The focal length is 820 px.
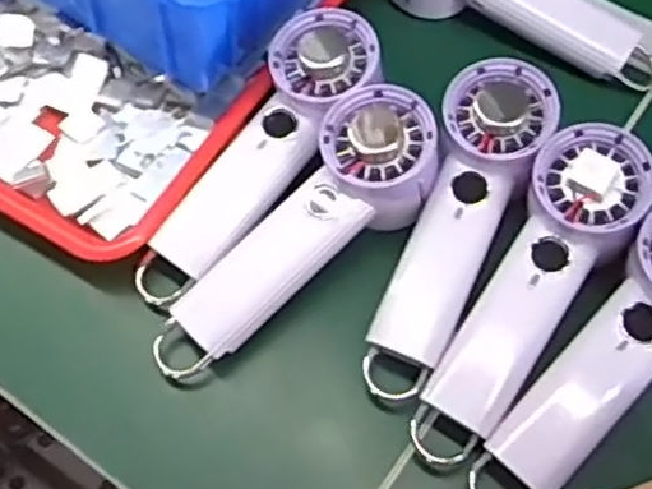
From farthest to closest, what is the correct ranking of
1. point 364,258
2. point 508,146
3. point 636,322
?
point 364,258 > point 508,146 > point 636,322

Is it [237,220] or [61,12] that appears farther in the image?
[61,12]

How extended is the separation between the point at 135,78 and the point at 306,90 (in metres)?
0.127

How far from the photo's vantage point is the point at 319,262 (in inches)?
18.15

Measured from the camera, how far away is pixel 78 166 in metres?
0.511

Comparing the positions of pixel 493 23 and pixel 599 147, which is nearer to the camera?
pixel 599 147

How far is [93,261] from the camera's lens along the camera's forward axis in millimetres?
467

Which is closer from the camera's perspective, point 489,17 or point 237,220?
point 237,220

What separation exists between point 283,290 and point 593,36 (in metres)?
0.261

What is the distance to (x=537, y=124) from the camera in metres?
0.449

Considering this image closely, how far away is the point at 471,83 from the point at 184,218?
18.1 centimetres

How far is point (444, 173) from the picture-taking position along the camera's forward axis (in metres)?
0.462

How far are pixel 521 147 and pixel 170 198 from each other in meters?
0.203

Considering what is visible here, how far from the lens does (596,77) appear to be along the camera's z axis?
0.523 meters

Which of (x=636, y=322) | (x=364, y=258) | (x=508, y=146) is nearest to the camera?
(x=636, y=322)

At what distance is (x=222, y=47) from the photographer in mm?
492

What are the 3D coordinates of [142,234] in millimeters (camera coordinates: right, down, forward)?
(-104, -6, 472)

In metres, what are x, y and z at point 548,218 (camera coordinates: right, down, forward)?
(0.118, -0.014, 0.431)

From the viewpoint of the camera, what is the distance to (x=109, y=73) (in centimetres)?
53.7

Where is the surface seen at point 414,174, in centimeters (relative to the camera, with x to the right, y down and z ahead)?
(4.8, -3.8, 44.0)

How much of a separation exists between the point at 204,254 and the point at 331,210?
0.246 ft

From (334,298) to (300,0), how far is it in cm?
20.1

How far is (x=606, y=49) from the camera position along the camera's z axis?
1.686 feet
